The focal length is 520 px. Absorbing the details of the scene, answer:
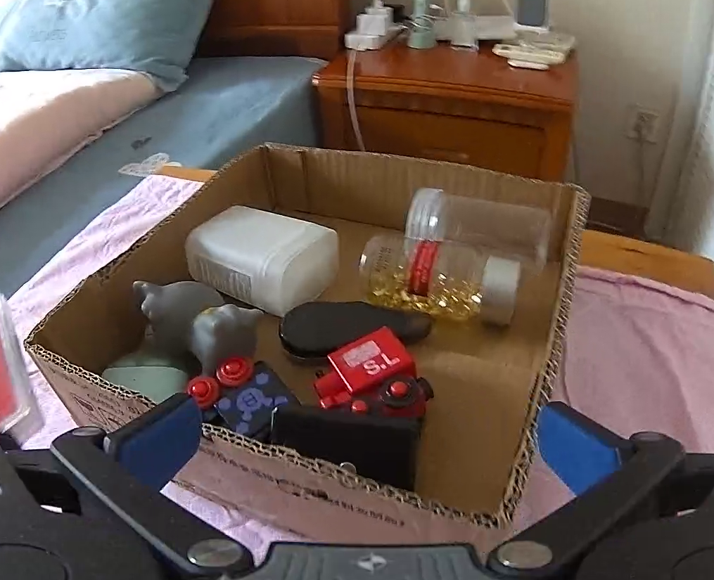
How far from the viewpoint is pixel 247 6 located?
1048mm

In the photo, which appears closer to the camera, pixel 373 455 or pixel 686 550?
pixel 686 550

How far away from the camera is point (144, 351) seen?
299 mm

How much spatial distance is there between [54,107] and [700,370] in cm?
94.1

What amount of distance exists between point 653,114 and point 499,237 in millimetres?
1056

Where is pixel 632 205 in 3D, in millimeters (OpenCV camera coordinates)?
(730, -223, 1247)

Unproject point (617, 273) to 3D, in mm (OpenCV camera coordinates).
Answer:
(190, -11, 351)

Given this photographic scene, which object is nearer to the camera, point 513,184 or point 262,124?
point 513,184

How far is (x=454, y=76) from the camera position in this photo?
0.862 metres

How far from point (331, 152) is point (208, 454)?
25.0 centimetres

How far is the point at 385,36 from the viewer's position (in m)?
1.006

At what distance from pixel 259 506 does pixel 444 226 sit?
202 mm

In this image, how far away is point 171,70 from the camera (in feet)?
3.076

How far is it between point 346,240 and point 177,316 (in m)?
0.158

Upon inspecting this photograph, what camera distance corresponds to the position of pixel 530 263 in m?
0.316

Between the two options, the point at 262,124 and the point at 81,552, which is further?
the point at 262,124

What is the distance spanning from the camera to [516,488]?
0.164m

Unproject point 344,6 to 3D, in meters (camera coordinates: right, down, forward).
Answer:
(-0.032, -0.616, 1.025)

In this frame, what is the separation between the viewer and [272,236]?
0.320 meters

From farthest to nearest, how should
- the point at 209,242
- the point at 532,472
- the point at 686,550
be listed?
1. the point at 209,242
2. the point at 532,472
3. the point at 686,550

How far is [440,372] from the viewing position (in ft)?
0.923

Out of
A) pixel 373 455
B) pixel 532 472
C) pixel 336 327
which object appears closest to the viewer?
pixel 373 455

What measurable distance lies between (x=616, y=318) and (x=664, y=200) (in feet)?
3.549
